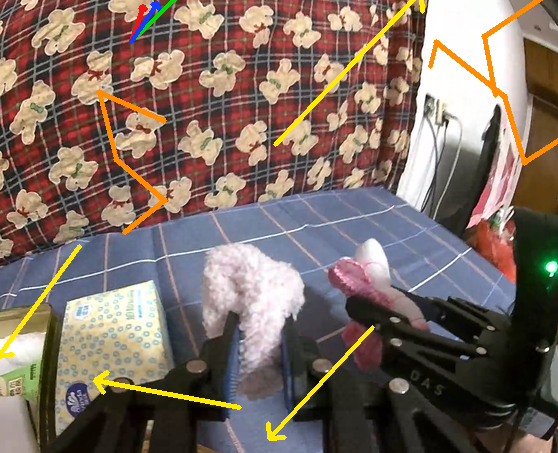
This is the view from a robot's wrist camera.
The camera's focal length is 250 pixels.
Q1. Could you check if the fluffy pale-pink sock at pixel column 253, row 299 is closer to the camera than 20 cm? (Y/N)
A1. Y

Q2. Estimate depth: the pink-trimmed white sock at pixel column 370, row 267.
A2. It's 18.5 cm away.

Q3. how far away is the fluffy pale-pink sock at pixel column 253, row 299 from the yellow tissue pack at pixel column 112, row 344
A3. They're about 11.6 cm apart.

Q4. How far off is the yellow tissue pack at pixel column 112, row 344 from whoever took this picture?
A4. It's about 13.0 cm away.

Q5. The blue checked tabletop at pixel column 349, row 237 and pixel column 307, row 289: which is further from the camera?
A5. Farther: the blue checked tabletop at pixel column 349, row 237

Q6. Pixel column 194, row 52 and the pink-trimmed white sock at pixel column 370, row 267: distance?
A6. They're about 34.6 cm apart.

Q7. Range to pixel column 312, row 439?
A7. The camera is 13.3 cm from pixel column 312, row 439.

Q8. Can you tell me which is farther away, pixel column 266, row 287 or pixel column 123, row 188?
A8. Pixel column 123, row 188 is farther.

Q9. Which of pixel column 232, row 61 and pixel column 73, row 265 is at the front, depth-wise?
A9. Pixel column 73, row 265 is closer to the camera.

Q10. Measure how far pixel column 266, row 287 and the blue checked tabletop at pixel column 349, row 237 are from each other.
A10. It's about 30.3 cm.

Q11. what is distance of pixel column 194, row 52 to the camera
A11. It's roughly 27.5 cm from the lens.

